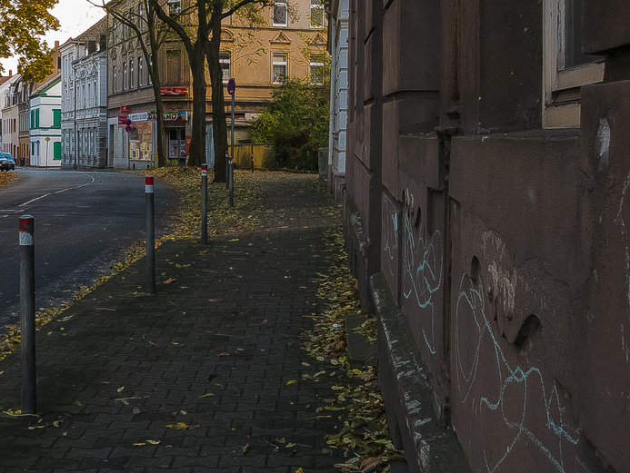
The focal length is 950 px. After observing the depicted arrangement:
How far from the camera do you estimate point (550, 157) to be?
210 centimetres

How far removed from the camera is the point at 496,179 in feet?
9.02

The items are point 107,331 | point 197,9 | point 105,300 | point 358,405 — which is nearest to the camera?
point 358,405

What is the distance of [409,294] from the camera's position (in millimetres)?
5212

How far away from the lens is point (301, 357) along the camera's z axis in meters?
6.75

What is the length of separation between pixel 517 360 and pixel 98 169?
68.8m

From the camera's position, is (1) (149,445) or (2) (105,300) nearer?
(1) (149,445)

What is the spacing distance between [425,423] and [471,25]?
1558 mm

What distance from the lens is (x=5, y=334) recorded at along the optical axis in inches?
296

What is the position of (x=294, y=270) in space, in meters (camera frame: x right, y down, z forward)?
(-0.25, 0.38, 11.06)

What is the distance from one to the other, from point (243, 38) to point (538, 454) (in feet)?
181

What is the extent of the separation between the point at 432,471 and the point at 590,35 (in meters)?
2.03

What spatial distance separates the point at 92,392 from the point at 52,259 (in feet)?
22.6

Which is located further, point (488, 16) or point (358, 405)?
point (358, 405)

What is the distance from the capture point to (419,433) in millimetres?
3810

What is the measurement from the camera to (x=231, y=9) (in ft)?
104

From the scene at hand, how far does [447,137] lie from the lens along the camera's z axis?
394cm

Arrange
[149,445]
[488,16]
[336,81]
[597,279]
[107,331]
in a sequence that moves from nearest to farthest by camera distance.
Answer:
[597,279]
[488,16]
[149,445]
[107,331]
[336,81]

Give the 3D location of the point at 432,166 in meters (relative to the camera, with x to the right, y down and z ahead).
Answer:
(0.49, -0.30, 4.15)

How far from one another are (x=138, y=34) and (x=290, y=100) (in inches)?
365

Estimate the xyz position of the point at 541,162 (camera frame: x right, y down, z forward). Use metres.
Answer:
(0.49, -0.17, 2.18)

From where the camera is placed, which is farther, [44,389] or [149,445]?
[44,389]

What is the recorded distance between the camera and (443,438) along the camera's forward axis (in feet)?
12.1
